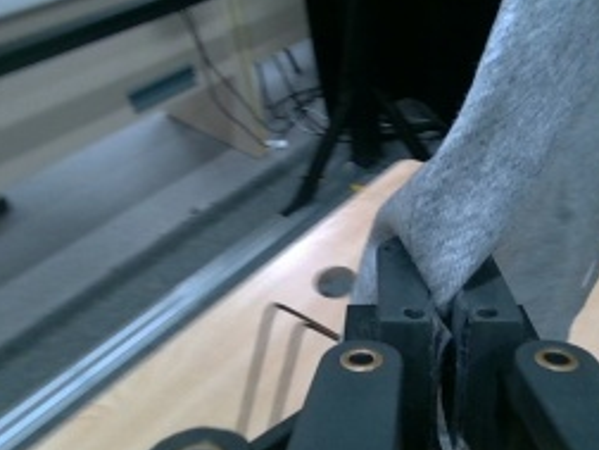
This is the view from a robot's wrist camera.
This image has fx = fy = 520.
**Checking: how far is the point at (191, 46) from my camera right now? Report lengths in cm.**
about 153.3 cm

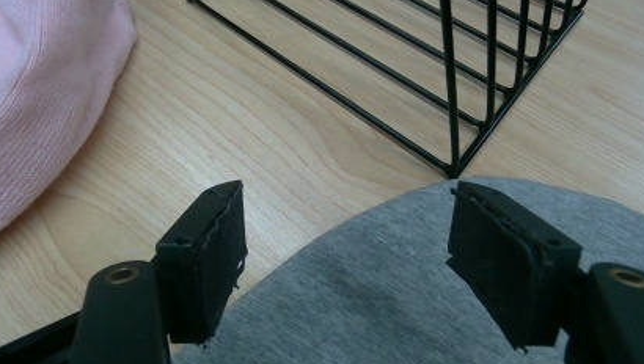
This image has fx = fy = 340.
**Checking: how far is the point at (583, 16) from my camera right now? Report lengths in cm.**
about 21.9 cm

